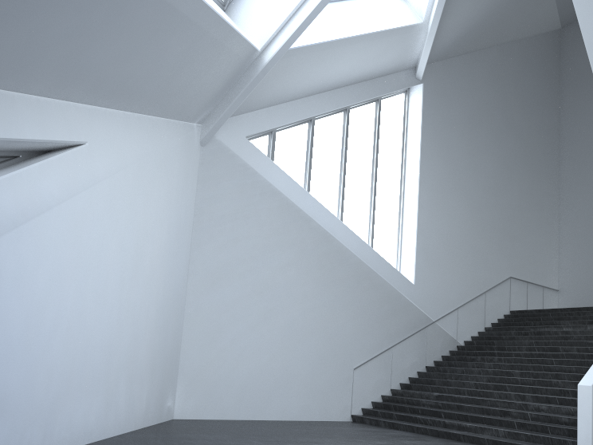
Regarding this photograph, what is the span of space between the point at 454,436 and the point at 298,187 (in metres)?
6.54

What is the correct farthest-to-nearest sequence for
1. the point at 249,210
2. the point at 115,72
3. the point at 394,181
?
the point at 394,181 → the point at 249,210 → the point at 115,72

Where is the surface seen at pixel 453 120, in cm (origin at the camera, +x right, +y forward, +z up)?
(473, 2165, 307)

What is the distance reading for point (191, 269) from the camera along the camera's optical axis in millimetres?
14280

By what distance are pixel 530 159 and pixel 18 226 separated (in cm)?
2134

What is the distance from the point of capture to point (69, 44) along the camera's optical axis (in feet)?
23.3

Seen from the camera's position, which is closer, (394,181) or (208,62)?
(208,62)

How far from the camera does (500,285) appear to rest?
74.7 ft

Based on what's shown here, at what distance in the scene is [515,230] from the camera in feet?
77.8

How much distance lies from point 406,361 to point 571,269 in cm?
940

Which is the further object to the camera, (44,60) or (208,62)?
(208,62)

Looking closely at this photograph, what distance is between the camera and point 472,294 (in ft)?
70.6

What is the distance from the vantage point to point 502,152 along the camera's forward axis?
23594 mm

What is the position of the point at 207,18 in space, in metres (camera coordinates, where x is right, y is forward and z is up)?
(-1.21, 9.67, 2.76)

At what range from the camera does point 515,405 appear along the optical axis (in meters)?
14.6

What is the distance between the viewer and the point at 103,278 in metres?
9.08

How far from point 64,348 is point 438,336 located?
14024mm

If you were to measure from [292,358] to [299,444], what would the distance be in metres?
5.18

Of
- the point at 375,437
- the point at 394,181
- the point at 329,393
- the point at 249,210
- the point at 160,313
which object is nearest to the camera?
the point at 160,313

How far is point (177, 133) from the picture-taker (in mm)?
12760

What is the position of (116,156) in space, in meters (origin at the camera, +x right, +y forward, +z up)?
(-2.43, 9.52, 0.89)

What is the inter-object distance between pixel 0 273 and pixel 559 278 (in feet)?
74.9
